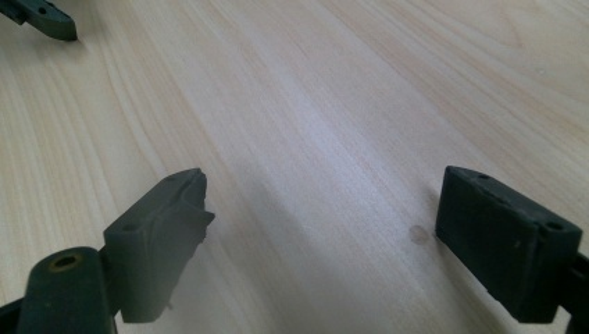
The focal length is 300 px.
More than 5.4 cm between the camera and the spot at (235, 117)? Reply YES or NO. YES
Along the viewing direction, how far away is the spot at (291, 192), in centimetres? 11.3 cm or so.
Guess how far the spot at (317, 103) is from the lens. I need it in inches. It's roughly 5.0 in from the lens.
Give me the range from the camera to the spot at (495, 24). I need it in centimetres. The camera is 13.2 cm from the spot at (495, 24).
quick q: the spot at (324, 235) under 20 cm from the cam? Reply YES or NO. YES
